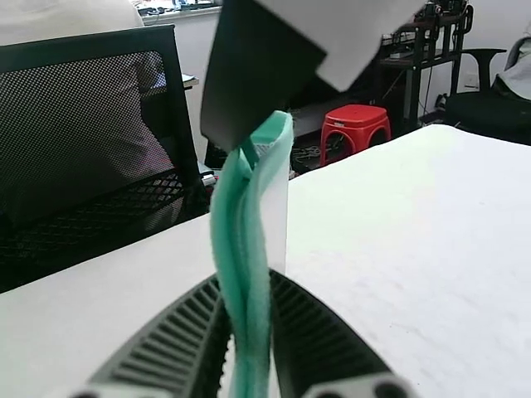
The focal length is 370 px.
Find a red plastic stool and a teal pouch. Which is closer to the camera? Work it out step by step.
Red plastic stool: pixel (357, 122), depth ~ 187.2 cm
Teal pouch: pixel (236, 231), depth ~ 12.3 cm
Compare the depths: 12.3 < 187.2
Closer: teal pouch
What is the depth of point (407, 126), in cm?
209.1
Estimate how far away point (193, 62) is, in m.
2.133
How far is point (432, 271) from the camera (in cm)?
37.2
